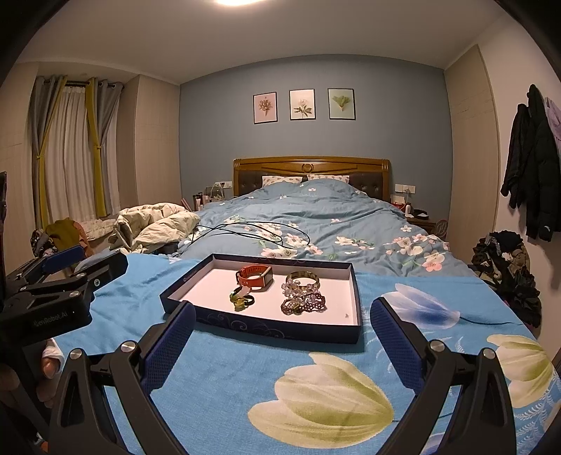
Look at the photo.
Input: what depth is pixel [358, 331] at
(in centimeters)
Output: 23.4 cm or so.
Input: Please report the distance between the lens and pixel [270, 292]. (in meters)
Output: About 0.370 m from the camera.
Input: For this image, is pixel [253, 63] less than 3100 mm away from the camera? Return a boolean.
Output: True
